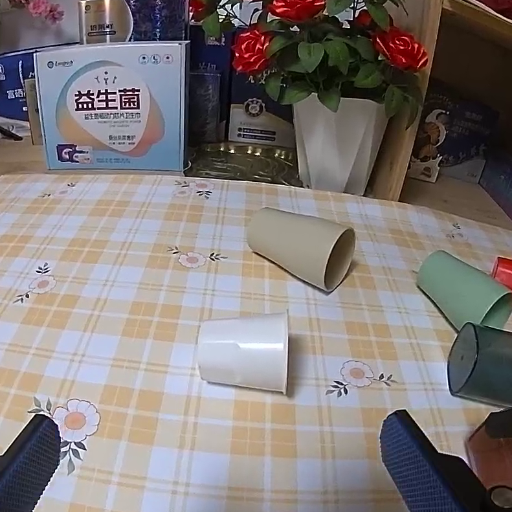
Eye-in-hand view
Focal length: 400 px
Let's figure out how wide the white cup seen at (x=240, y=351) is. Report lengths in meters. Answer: Roughly 0.066 meters
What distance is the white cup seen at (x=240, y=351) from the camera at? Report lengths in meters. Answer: Roughly 0.285 meters
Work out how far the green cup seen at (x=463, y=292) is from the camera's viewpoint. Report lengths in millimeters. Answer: Roughly 352 millimeters
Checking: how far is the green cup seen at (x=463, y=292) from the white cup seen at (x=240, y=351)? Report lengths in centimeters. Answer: Roughly 24.8 centimeters
